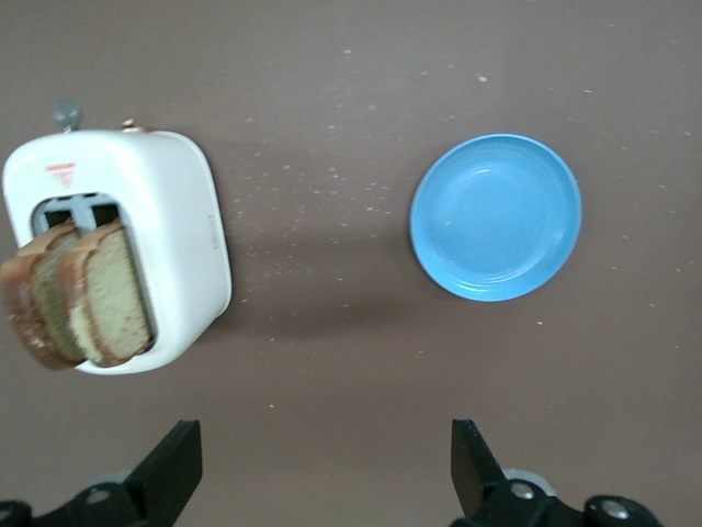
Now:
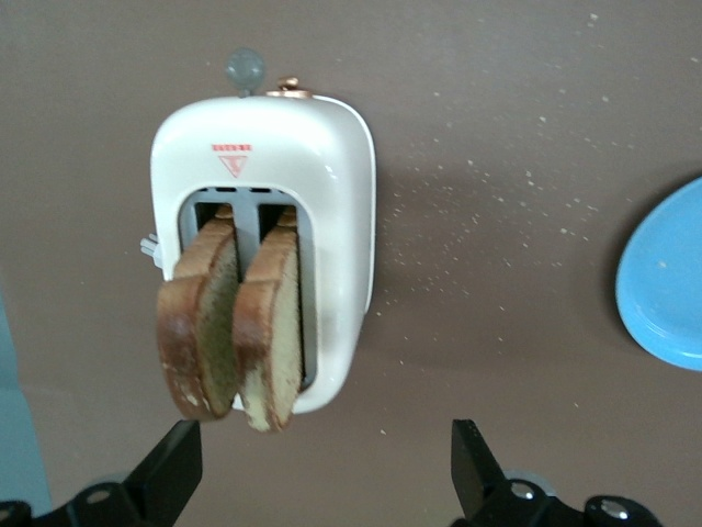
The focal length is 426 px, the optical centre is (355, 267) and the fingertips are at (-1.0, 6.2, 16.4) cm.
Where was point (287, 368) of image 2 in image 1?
[122, 320]
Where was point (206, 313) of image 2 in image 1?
[44, 281]
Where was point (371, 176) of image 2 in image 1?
[206, 186]
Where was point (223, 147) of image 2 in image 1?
[55, 167]
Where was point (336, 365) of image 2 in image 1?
[173, 322]
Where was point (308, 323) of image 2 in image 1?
[145, 293]
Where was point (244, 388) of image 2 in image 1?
[72, 324]
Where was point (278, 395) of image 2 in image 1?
[107, 333]
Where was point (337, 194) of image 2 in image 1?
[146, 191]
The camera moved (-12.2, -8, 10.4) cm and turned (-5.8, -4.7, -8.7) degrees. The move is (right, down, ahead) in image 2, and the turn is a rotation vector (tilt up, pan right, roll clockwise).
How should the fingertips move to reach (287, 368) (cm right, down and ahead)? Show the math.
Match in image 1: (122, 320)
Lens distortion: small
Without the rotation = (122, 320) rotated by (5.8, 4.7, 8.7) degrees = (164, 244)
Shift in y = 244 - 368 = -124 px
Pixels from centre = 244 - 267 = -23 px
Depth = (focal length · move down - pixels from centre · move ahead) / shift = (426 · (-8) - (-23) · 10.4) / (-124) = (-3408 - (-239.2)) / (-124) = -3168.8 / (-124) = 25.6 cm
Right of the camera = (x - centre x) · depth / focal length = (287 - 355) · 25.6 / 426 = -4.1 cm
Down from the camera = (y - centre y) · depth / focal length = (368 - 267) · 25.6 / 426 = 6.1 cm
Offset = (right, down, depth) - fingertips = (-4.1, 6.1, 25.6) - (-1.0, 6.2, 16.4) = (-3.1, -0.1, 9.2) cm
Between the fingers? no
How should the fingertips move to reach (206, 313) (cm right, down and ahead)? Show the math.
Match in image 1: (44, 281)
Lens distortion: small
Without the rotation = (44, 281) rotated by (5.8, 4.7, 8.7) degrees = (97, 196)
Shift in y = 196 - 313 = -117 px
Pixels from centre = 196 - 267 = -71 px
Depth = (focal length · move down - pixels from centre · move ahead) / shift = (426 · (-8) - (-71) · 10.4) / (-117) = (-3408 - (-738.4)) / (-117) = -2669.6 / (-117) = 22.8 cm
Right of the camera = (x - centre x) · depth / focal length = (206 - 355) · 22.8 / 426 = -8.0 cm
Down from the camera = (y - centre y) · depth / focal length = (313 - 267) · 22.8 / 426 = 2.5 cm
Offset = (right, down, depth) - fingertips = (-8.0, 2.5, 22.8) - (-1.0, 6.2, 16.4) = (-7.0, -3.7, 6.4) cm
Between the fingers? no
